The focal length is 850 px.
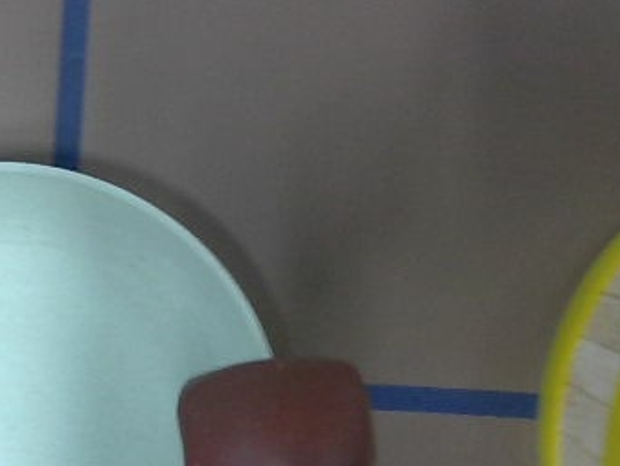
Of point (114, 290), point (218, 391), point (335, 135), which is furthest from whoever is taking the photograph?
point (335, 135)

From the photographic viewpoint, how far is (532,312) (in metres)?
0.35

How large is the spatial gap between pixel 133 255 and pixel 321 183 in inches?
3.11

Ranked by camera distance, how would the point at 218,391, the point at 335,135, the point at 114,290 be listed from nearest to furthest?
the point at 218,391, the point at 114,290, the point at 335,135

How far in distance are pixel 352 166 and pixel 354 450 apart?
0.21m

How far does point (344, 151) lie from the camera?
1.097 feet

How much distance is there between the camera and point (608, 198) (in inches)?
13.71

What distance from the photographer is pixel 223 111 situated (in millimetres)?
327

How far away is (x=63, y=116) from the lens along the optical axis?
1.035ft

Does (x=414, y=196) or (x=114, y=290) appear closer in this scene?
(x=114, y=290)

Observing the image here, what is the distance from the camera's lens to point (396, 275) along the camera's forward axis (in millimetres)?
339

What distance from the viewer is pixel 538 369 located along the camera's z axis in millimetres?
346

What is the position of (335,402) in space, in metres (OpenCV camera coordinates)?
(0.004, 0.027, 0.139)

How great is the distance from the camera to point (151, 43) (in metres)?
0.32

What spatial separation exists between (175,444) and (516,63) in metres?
0.20

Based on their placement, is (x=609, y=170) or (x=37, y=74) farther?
(x=609, y=170)

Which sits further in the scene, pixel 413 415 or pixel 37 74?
pixel 413 415

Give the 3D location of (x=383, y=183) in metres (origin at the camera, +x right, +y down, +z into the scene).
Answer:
(0.028, -0.019, 0.337)

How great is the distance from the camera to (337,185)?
13.17 inches

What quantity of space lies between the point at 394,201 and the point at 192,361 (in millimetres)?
100

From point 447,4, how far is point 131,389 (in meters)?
0.19

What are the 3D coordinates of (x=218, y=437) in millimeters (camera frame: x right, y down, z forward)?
(-15, 33, 137)

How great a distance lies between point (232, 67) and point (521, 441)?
18.5cm
